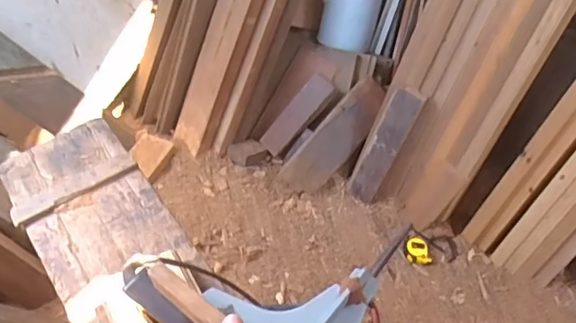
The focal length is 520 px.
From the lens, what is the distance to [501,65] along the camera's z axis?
1.176 meters

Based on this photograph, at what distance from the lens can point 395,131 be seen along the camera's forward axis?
1.349m

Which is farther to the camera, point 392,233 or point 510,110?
point 392,233

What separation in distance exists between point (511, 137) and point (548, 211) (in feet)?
0.678

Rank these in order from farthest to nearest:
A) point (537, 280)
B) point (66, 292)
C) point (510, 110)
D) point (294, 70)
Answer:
point (294, 70)
point (537, 280)
point (510, 110)
point (66, 292)

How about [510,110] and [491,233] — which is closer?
[510,110]

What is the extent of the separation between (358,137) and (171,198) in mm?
553

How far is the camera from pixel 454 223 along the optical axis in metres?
1.456

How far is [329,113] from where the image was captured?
4.921ft

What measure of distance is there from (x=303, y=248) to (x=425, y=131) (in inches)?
17.53

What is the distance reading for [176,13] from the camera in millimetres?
1499

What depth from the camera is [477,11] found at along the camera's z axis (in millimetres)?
1153

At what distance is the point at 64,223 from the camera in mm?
778

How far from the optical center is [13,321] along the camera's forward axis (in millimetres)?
1014

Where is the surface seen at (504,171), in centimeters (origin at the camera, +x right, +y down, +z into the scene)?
(57.3, 2.6, 138.3)

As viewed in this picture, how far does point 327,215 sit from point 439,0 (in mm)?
642

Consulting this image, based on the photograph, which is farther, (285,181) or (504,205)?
(285,181)

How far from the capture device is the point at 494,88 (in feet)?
3.969

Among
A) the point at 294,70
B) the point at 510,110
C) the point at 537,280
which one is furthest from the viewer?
the point at 294,70

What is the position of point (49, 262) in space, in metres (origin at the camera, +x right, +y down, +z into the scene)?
(-0.337, 0.144, 0.740)

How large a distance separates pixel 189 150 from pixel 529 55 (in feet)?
3.039

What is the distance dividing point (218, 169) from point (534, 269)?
89.5 cm

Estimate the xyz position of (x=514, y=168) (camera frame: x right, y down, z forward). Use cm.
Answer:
(56.8, 1.8, 130.8)
